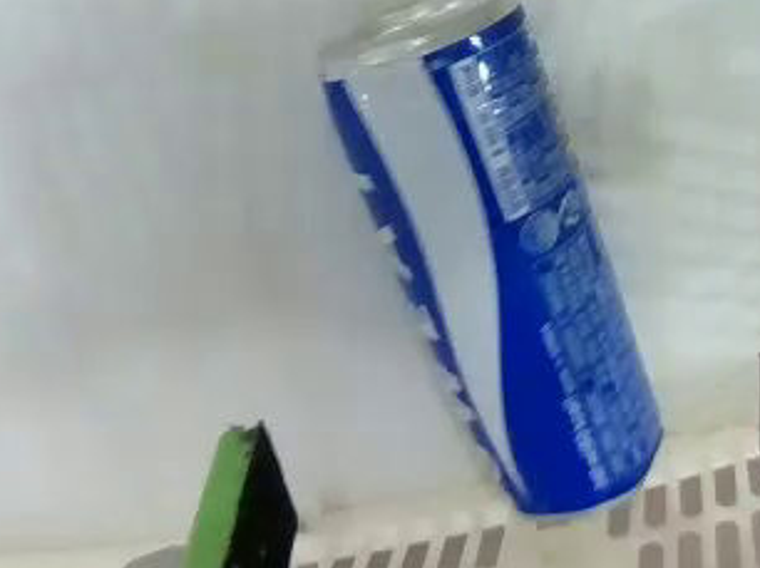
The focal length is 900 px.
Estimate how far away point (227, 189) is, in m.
0.24
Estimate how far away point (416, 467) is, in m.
0.27
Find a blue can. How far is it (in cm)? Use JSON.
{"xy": [440, 107], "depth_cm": 19.8}
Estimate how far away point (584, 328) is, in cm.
22.2
